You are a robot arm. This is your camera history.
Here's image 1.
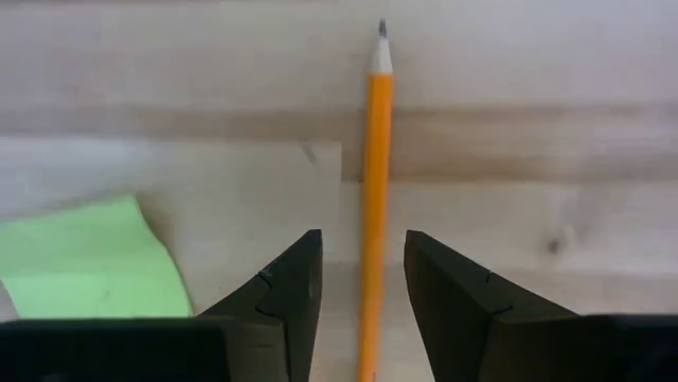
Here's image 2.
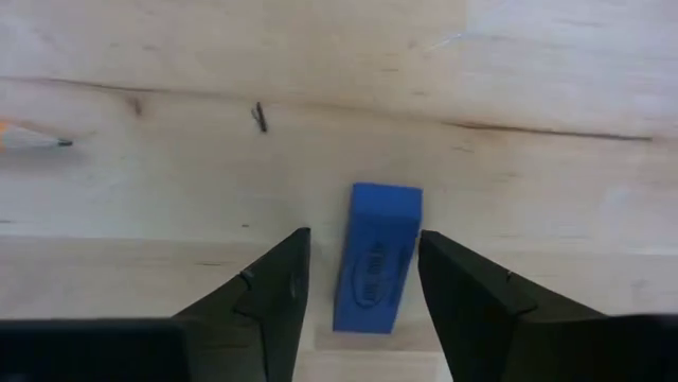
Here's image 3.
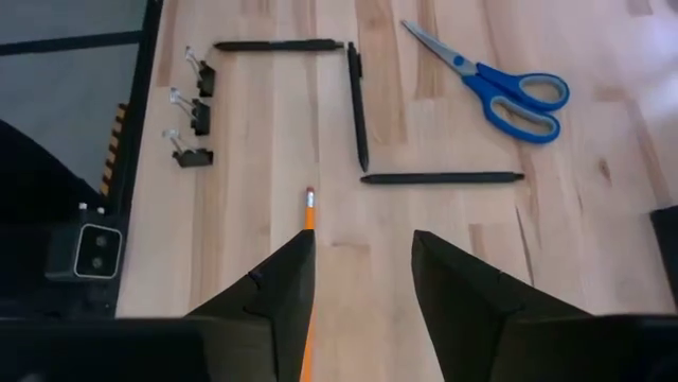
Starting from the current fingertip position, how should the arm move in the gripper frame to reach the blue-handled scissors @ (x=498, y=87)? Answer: Right 145 mm / up 30 mm / forward 250 mm
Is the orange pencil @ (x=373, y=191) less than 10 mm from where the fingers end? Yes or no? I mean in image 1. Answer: No
